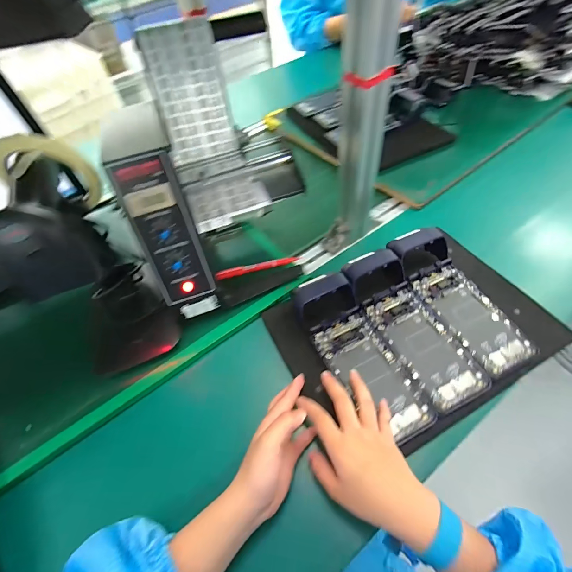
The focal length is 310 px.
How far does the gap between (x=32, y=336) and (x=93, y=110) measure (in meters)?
1.011

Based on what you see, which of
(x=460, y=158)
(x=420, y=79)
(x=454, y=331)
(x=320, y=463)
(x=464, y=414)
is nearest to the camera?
(x=320, y=463)

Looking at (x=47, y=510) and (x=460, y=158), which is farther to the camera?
(x=460, y=158)

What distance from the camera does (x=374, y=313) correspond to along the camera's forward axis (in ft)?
1.420

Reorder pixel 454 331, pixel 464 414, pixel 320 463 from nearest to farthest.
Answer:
pixel 320 463 → pixel 464 414 → pixel 454 331

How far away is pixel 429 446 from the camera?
1.157 feet

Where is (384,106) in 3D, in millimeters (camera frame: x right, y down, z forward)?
(120, -217, 381)

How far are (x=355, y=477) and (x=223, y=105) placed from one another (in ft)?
1.510

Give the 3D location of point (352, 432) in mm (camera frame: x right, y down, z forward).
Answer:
(66, 145, 311)

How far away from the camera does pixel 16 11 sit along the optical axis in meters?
1.165

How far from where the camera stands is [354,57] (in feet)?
1.101

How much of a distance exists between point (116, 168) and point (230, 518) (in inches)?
14.18

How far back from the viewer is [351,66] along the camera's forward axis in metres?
0.342

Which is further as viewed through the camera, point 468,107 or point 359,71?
point 468,107

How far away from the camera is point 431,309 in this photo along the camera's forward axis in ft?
1.413

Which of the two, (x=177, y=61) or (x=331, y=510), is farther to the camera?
(x=177, y=61)

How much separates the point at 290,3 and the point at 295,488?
1.412 m

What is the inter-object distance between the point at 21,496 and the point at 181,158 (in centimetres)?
44.0

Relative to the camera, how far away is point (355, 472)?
0.288 meters

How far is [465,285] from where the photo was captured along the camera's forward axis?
0.450 meters

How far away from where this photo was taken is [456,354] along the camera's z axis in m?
0.394

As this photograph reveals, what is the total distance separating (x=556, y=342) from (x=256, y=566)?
1.421ft

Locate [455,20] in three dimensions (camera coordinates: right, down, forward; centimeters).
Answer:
(45.8, -71.7, 84.9)
